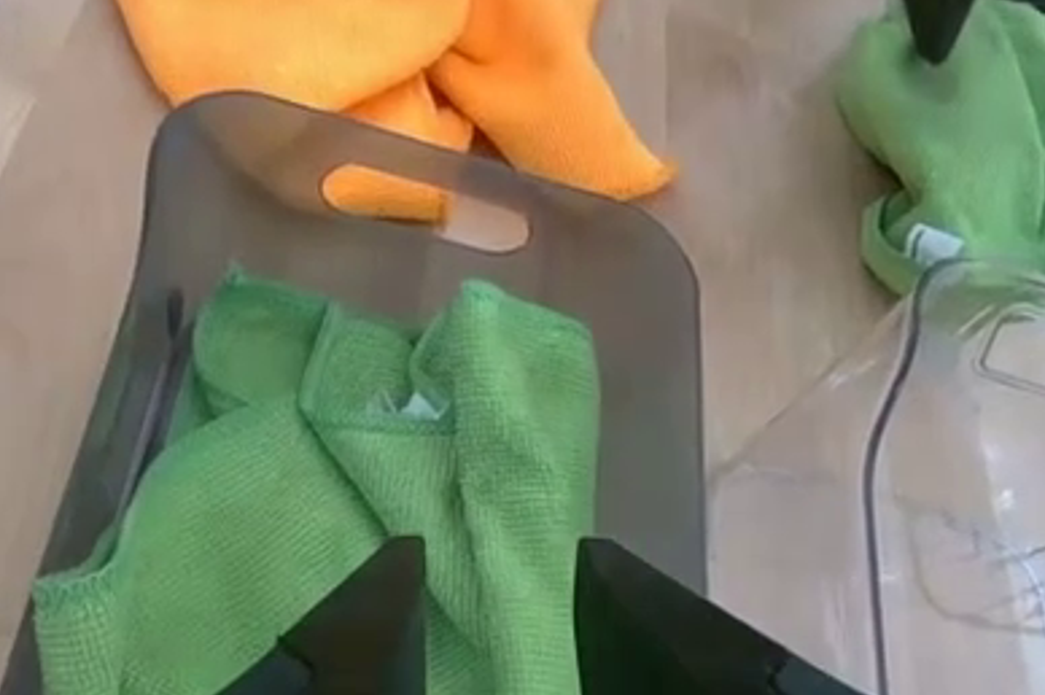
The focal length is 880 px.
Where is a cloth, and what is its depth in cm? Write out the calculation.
Position in the image: (405, 28)
Edges: (146, 64), (596, 64)
Span in pixels = 596 - 146 = 450 px
Actual span ≈ 15.6 cm
Depth = focal length × actual span / span in pixels = 880 × 15.6 / 450 = 30.5 cm
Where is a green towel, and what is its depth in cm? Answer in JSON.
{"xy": [459, 470], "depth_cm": 19.6}
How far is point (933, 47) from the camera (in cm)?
35.2
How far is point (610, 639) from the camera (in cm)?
8.9
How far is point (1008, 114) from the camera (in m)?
0.352
